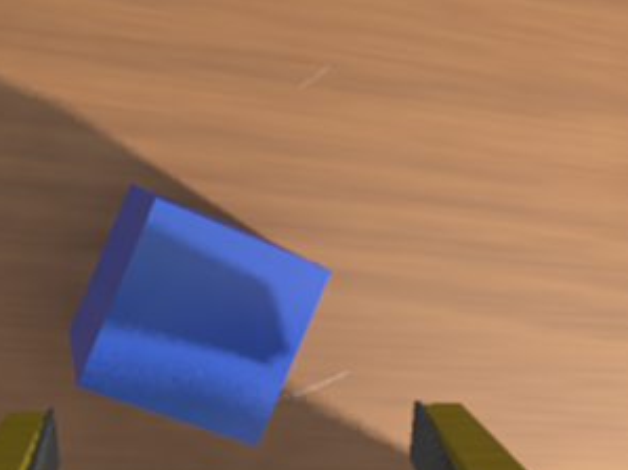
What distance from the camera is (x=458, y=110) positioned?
195 millimetres

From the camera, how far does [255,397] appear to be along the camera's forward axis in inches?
5.72

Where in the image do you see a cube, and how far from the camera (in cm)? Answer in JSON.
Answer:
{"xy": [192, 317], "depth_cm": 13.8}

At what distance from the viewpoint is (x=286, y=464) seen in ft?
0.630

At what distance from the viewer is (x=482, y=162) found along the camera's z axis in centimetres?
20.0

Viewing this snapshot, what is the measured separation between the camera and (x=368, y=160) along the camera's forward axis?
18.8 cm

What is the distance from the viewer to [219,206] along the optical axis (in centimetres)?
17.6
